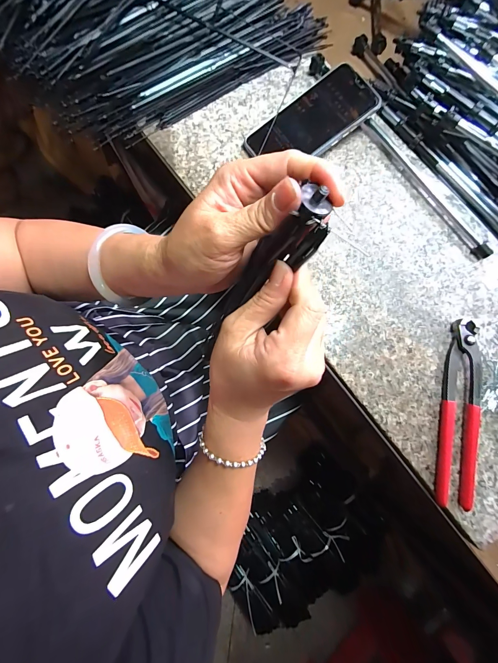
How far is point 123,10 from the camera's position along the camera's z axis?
1.162 feet

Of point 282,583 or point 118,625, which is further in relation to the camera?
point 282,583

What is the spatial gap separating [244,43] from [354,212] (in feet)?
0.85

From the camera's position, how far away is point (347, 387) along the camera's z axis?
327 millimetres

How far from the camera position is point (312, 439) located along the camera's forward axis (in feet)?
3.38

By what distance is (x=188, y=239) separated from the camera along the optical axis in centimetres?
17.0

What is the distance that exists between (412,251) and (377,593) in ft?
4.14

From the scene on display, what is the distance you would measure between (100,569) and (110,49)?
52.8 cm

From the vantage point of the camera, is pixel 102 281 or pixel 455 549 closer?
pixel 102 281

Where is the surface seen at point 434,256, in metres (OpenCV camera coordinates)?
(0.224, -0.090, 0.351)

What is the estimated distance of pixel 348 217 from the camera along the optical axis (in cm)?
35.9

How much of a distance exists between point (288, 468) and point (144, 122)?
1065mm

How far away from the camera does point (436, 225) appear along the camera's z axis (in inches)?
14.05

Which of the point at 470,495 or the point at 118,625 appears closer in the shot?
the point at 118,625

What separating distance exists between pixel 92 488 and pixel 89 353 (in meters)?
0.10

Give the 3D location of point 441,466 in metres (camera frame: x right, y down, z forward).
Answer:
(0.204, 0.143, 0.309)

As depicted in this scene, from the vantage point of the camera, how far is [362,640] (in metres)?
0.93

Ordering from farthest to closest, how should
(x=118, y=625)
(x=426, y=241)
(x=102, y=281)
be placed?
(x=426, y=241)
(x=102, y=281)
(x=118, y=625)

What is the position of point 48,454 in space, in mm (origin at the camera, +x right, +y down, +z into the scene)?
(-123, 76, 179)

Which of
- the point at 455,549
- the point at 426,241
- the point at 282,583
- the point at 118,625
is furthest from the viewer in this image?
the point at 282,583

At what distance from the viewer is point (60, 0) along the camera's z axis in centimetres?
34.2

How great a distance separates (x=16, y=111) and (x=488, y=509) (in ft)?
5.20

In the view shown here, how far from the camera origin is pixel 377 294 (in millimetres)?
343
